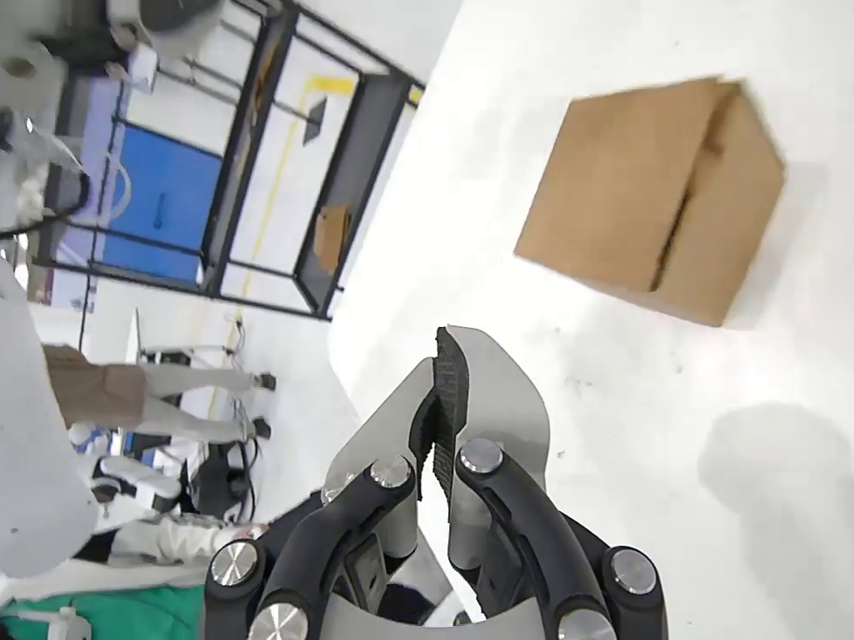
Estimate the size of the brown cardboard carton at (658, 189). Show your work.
True size ~ 8.5 cm
Opposite edges: (619, 296), (700, 79)
Apparent size = sqrt((700 - 619)**2 + (296 - 79)**2) = 232 px
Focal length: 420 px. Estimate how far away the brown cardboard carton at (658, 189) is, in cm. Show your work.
Distance from the camera = focal length * true size / apparent size = 420 * 8.5 / 232 = 15.4 cm
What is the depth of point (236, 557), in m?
0.07
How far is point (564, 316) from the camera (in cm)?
28.7
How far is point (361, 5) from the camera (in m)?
2.20
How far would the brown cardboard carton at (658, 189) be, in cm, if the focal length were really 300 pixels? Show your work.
Distance from the camera = focal length * true size / apparent size = 300 * 8.5 / 232 = 11.0 cm
